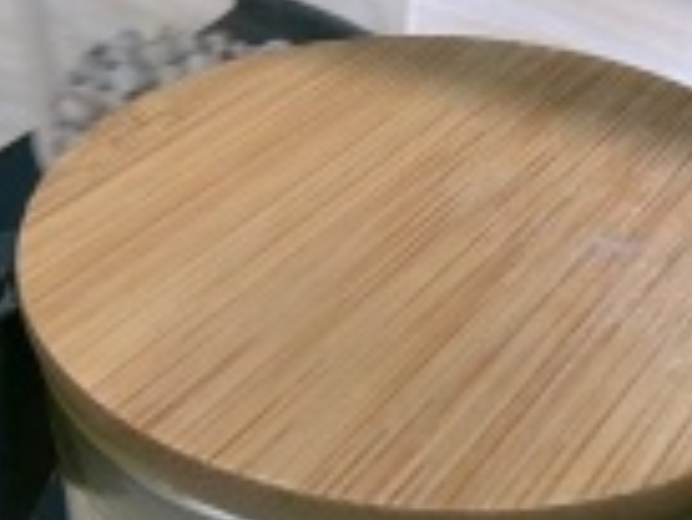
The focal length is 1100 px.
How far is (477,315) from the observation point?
0.072m

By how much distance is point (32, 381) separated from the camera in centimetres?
8.8

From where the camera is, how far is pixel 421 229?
0.261 feet

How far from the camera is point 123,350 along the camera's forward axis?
2.71 inches

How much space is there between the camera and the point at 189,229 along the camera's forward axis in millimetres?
79

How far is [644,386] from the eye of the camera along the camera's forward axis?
6.7cm

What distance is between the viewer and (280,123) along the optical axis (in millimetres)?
91

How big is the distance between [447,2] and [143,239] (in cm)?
33.7

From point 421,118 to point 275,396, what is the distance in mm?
35

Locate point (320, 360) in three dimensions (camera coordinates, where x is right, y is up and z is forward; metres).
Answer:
(-0.002, -0.006, 0.068)

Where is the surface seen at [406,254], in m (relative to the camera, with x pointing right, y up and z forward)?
(0.004, 0.000, 0.077)

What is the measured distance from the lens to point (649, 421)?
0.213 feet

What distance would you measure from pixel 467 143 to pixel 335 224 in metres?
0.015

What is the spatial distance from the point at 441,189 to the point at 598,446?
0.088 feet

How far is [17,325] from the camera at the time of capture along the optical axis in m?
0.084

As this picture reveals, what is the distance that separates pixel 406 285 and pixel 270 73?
3.2 cm

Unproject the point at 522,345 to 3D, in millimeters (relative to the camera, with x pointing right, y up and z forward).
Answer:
(11, -5, 70)

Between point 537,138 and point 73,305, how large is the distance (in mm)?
40
